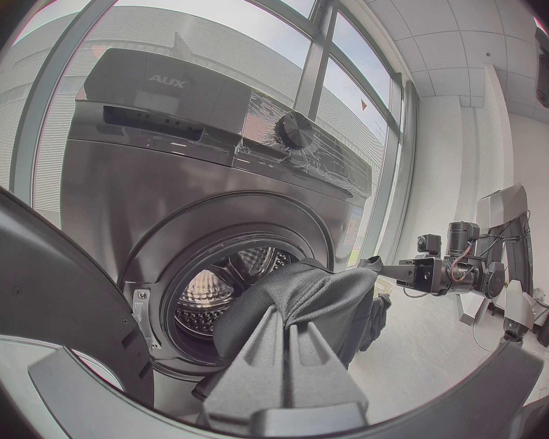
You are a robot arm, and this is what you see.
Operator: Depth-wise, how much farther is the point at 258,197 than the point at 236,139? I need it in meters. Return JSON.
Robot: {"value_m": 0.051}
Operator: Along the viewing direction, how far away is the point at 137,198? I need it in meters. Return JSON.
Robot: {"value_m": 0.151}
Operator: Distance from the point at 159,161 to the point at 373,243? I need it in meters. Return JSON.
Robot: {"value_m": 2.193}
Operator: Work out how far the point at 236,214 is from the camera's viewpoint. I need it in meters. Return JSON.
Robot: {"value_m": 0.229}
Operator: For my depth test, please say which of the point at 159,161 and the point at 373,243 is the farther object. Return JSON.
Robot: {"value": "point at 373,243"}
Operator: Please tell me the depth of the point at 369,133 as seen from the camera. I need it in meters. Return JSON.
Robot: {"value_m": 1.420}
